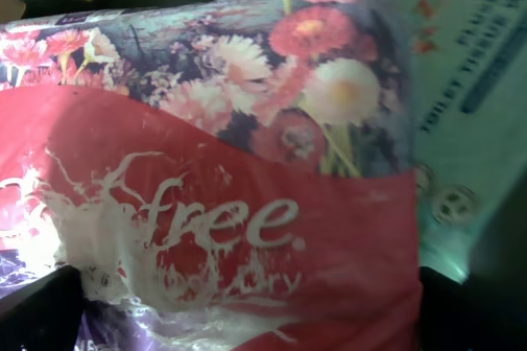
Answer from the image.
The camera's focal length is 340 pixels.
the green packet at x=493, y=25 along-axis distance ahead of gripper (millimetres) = 41
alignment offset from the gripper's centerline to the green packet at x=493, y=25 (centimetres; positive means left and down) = [-7.7, -6.6]
